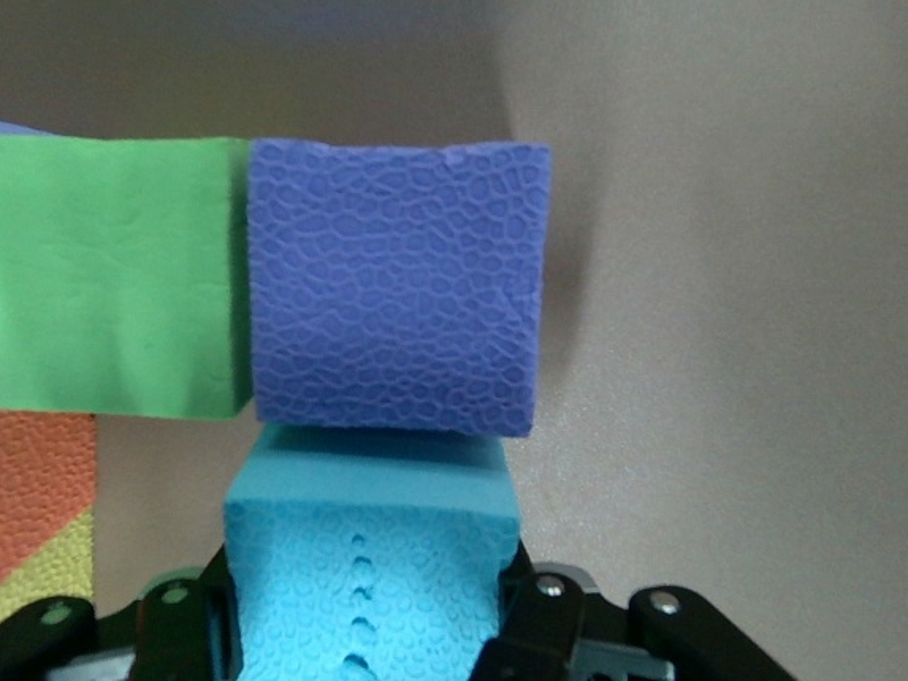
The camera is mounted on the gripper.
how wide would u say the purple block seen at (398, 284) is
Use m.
0.057 m
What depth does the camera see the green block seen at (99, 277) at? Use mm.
124 mm
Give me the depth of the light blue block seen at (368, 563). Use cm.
12.1 cm
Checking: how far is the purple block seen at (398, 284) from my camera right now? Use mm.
119 mm
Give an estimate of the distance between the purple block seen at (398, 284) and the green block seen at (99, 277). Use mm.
61 mm
